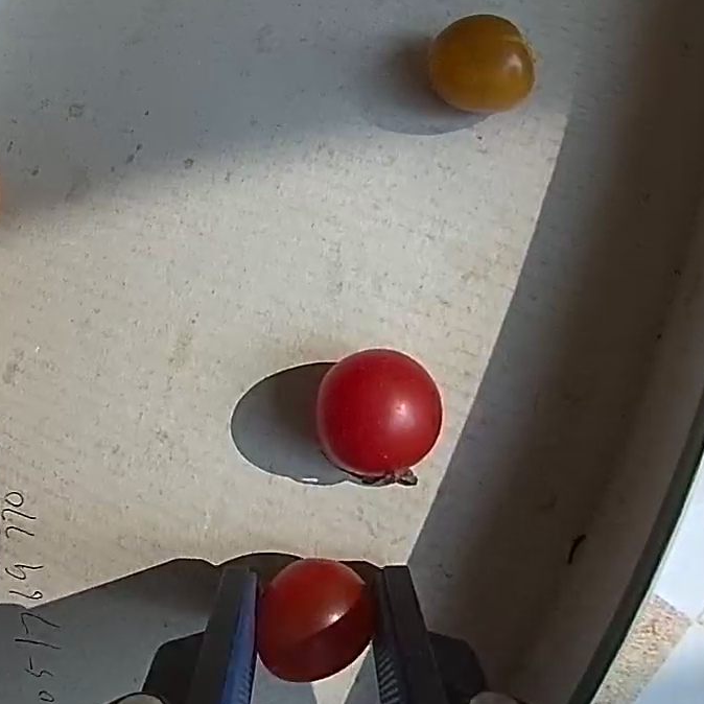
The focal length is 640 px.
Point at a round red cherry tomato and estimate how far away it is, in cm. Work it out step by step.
Position in the image: (376, 404)
Endpoints: (379, 349), (379, 477)
Size in pixels = 477 - 349 = 128 px
True size ≈ 2.2 cm
Distance from the camera = focal length * true size / size in pixels = 640 * 2.2 / 128 = 11.0 cm
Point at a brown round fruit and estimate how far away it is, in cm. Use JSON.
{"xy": [480, 65], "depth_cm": 10.6}
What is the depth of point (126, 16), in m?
0.136
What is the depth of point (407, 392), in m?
0.107
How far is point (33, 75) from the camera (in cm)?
14.2
